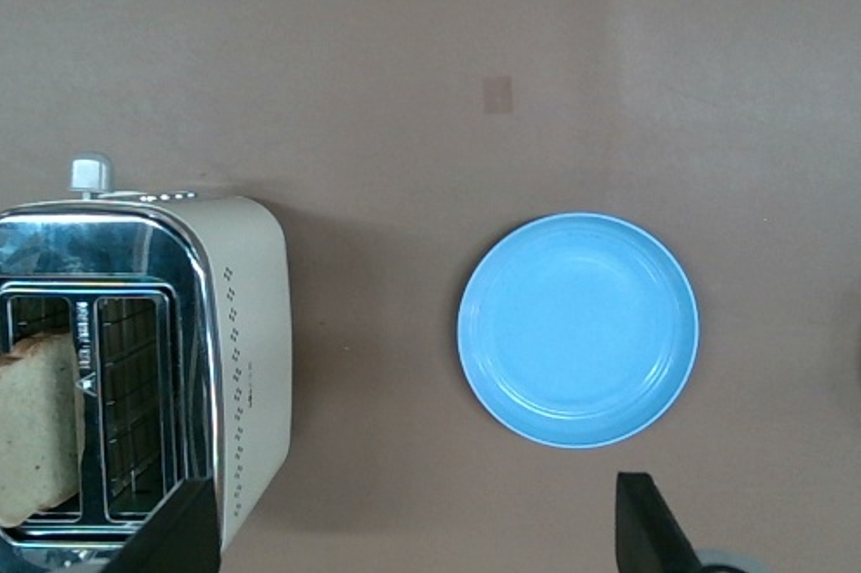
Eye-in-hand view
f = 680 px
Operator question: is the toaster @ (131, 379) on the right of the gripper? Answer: No
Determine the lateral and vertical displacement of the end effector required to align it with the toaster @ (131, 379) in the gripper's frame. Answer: 20.0 centimeters to the left, 5.0 centimeters down
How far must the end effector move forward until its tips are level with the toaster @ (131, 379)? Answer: 25.4 centimeters
